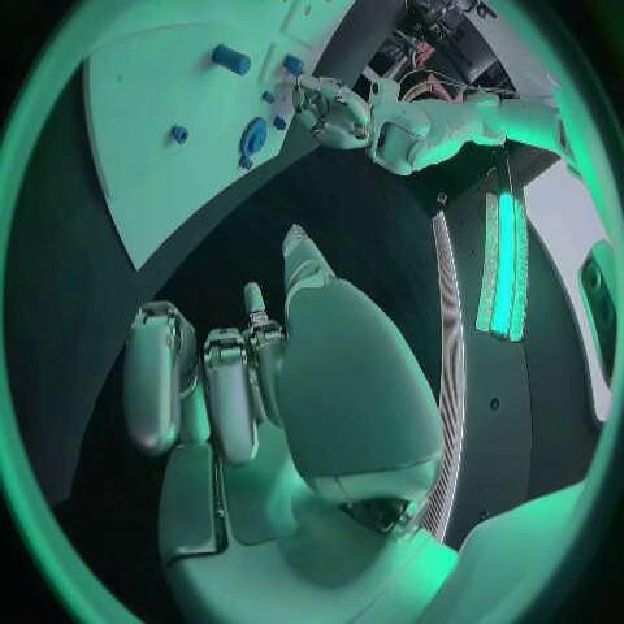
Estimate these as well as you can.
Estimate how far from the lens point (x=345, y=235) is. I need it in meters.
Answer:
1.119 meters
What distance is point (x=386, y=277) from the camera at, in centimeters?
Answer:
121.8 centimeters
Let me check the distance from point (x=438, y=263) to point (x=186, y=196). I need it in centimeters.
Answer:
256.0 centimeters
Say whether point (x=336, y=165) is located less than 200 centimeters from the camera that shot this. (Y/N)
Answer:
Y
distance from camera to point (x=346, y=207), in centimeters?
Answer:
122.2 centimeters
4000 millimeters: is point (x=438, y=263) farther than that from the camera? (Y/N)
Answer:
N
